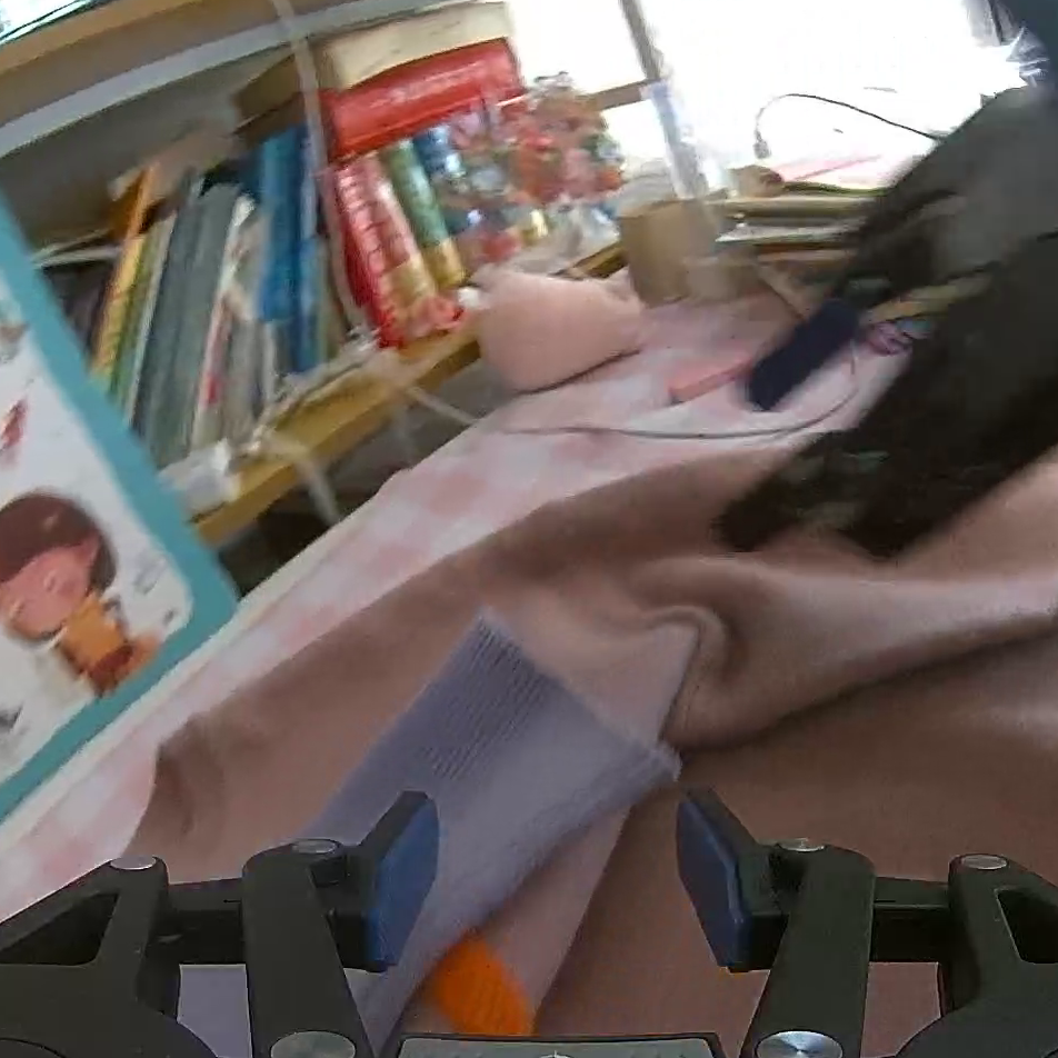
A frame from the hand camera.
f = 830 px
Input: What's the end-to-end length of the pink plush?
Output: 4.2 in
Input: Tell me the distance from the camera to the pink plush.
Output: 19.6 in
